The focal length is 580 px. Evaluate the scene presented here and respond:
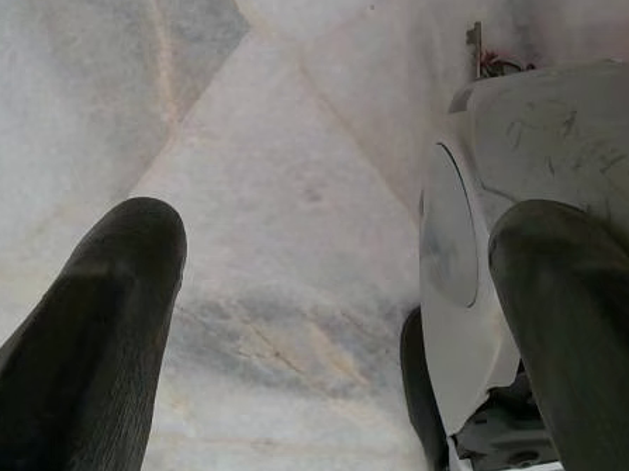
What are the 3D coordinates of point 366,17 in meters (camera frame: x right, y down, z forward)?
(0.044, -0.189, 0.491)

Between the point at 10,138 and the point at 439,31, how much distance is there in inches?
15.72

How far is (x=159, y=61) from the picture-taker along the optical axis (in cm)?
50.5

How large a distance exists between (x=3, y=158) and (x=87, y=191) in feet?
0.291

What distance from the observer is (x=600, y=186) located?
101 mm

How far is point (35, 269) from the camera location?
1.694 ft

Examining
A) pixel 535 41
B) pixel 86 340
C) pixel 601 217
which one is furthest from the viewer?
pixel 535 41

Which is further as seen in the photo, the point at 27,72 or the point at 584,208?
the point at 27,72

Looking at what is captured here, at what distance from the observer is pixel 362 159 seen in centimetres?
49.7

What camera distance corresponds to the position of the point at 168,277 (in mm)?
92

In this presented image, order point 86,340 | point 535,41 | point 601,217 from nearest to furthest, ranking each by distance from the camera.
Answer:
point 86,340 < point 601,217 < point 535,41

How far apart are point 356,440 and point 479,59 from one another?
1.135ft

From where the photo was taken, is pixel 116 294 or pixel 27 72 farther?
pixel 27 72

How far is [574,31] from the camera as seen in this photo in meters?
0.479

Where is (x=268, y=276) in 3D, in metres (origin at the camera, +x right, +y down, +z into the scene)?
(-0.042, 0.037, 0.509)

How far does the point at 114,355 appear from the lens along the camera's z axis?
6.5 cm

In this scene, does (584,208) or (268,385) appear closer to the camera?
(584,208)

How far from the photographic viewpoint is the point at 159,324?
86 millimetres

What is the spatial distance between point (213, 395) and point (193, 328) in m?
0.063

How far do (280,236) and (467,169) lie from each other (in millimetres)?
322

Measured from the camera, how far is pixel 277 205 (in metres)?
0.504

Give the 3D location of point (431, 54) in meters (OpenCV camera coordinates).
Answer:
(0.099, -0.155, 0.488)

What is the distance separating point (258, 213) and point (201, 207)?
0.051 metres
